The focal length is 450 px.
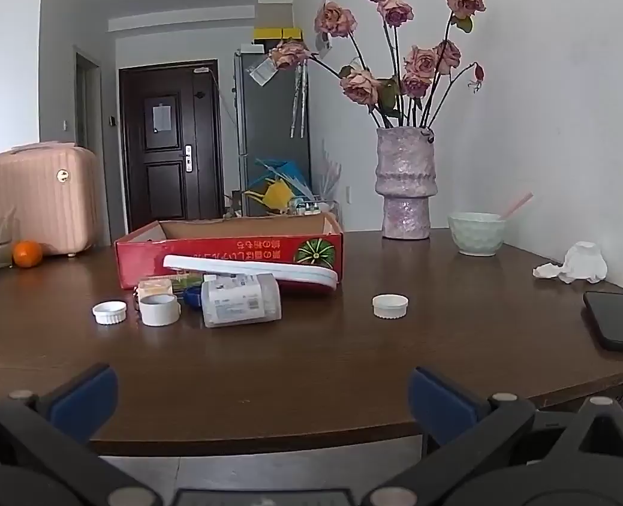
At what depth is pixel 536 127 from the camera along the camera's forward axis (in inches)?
29.30

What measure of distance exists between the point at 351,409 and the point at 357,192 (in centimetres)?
186.9

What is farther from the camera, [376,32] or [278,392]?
[376,32]

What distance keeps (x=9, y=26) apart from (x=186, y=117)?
8.296ft

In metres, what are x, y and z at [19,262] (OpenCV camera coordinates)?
(-0.569, 0.016, 0.742)

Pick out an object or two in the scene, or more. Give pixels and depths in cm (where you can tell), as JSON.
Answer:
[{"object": "clear plastic container", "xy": [241, 301]}, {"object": "red box", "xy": [230, 250], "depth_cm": 60.2}]

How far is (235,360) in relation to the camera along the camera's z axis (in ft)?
1.266

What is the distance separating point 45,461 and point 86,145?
4555mm

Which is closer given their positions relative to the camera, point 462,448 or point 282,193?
point 462,448

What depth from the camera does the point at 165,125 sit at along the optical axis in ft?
15.600

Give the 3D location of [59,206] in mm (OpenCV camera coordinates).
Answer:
(-516, -99, 812)

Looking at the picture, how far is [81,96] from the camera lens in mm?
3691

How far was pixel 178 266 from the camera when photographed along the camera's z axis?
57.2 cm

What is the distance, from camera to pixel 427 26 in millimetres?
1139

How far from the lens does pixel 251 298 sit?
0.457 meters

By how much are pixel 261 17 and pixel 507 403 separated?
4274 mm

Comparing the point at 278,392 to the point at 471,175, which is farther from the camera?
the point at 471,175

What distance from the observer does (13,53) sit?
241.2 centimetres
